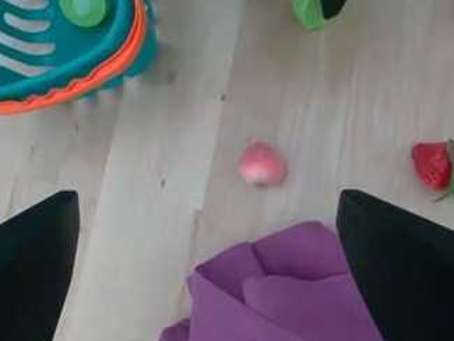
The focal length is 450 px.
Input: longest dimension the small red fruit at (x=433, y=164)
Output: ~3.0 cm
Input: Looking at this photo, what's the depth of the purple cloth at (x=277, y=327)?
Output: ~25.3 cm
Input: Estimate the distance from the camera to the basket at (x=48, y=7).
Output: ~45.1 cm
